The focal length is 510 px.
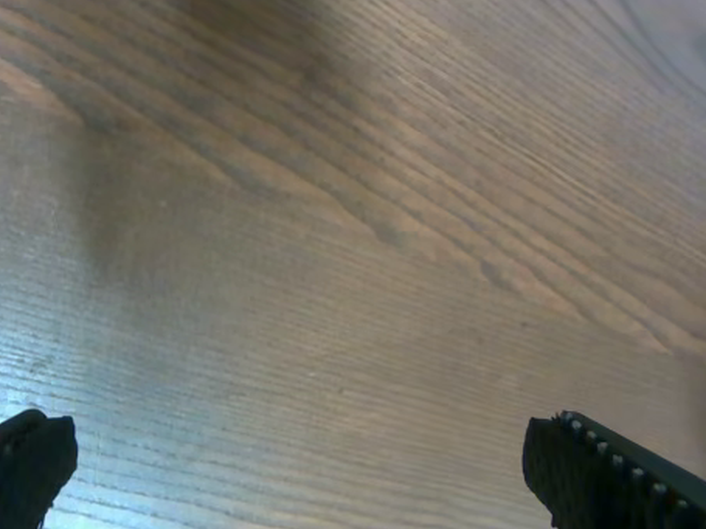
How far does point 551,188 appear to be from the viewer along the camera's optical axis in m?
0.357

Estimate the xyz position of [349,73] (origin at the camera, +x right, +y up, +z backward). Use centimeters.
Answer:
(-0.2, 10.7, -28.2)

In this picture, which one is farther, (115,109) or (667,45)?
(667,45)

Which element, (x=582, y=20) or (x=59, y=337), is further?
(x=582, y=20)

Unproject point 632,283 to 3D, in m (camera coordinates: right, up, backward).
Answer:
(0.208, -0.014, -0.399)

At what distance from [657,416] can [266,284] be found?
341 millimetres

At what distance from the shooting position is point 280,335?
0.875ft

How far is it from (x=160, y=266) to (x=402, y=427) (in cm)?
17.0

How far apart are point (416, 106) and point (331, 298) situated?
0.411 feet

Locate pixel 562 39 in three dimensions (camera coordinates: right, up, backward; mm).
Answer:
(142, 154, -359)

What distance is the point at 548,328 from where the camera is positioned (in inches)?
14.15

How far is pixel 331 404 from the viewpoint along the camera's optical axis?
282 mm

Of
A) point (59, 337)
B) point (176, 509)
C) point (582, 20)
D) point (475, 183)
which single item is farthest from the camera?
point (582, 20)

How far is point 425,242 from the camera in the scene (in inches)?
12.17

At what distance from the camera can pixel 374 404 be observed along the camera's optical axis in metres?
0.295

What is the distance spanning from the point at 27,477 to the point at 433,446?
0.877 ft

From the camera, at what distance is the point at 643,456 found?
79mm

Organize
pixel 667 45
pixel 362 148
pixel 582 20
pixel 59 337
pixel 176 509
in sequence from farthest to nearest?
pixel 667 45
pixel 582 20
pixel 362 148
pixel 176 509
pixel 59 337

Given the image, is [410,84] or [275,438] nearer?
[275,438]

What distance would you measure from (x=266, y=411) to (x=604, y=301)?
0.862 ft

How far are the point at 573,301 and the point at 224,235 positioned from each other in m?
0.253

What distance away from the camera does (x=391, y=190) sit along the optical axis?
0.974 feet

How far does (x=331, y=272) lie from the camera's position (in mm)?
280
